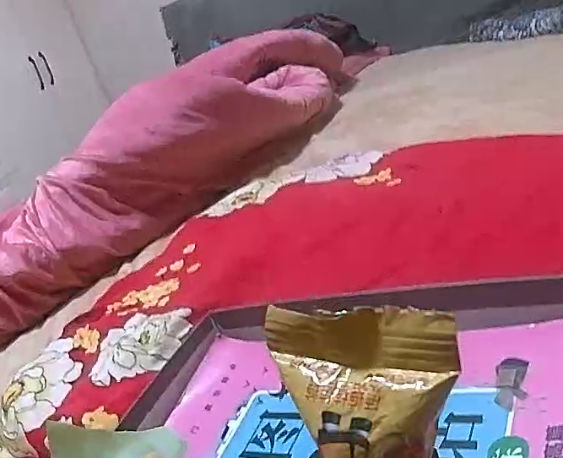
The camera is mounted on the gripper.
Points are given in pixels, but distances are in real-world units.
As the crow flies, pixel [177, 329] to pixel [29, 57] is 275.3 cm.
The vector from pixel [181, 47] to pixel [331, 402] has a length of 260.3 cm.
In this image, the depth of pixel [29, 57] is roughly 257.3 cm.
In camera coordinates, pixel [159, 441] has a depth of 23.2 cm.
